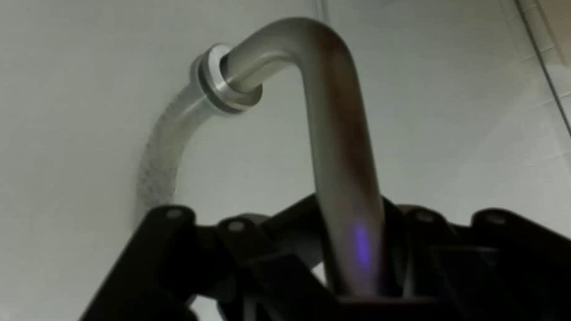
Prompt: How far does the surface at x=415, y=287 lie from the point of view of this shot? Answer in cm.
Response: Maybe 11.4 cm.

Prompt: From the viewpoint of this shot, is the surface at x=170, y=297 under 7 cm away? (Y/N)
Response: N.

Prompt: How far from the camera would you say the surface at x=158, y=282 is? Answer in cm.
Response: Estimated at 9.9 cm.

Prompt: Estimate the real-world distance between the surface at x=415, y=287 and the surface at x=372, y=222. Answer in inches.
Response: I get 0.8 in.

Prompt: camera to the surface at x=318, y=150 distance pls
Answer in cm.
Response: About 14.0 cm from the camera.

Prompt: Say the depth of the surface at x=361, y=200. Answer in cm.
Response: Maybe 13.0 cm.

